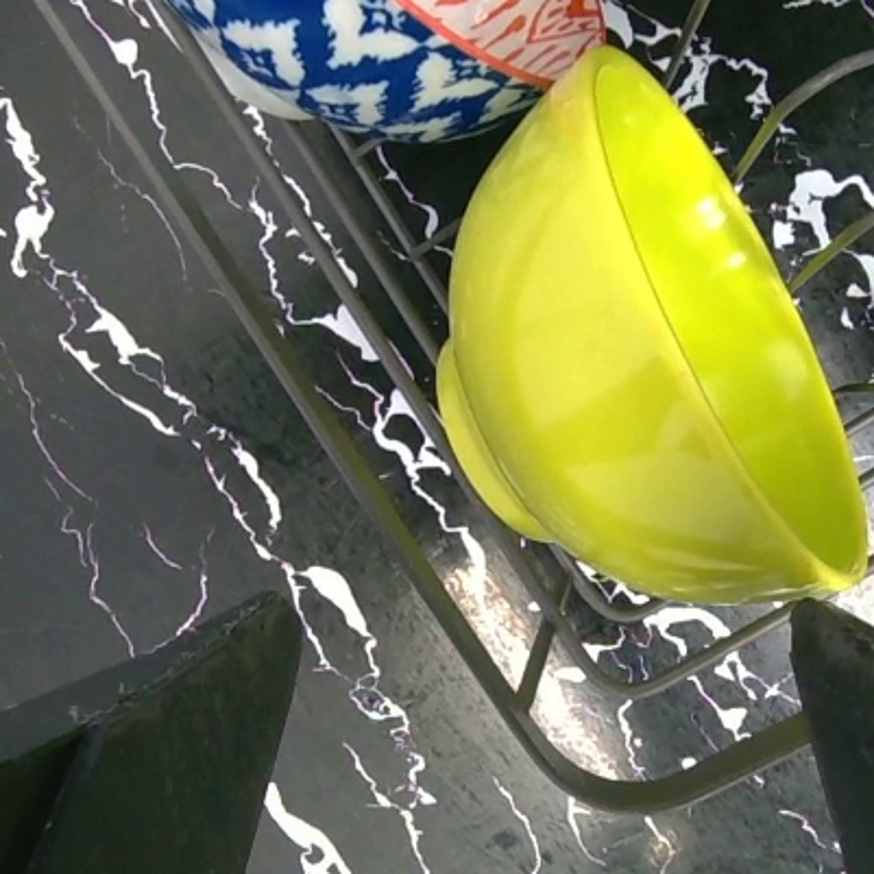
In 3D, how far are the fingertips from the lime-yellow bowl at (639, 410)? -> The fingertips are 2 in from the lime-yellow bowl.
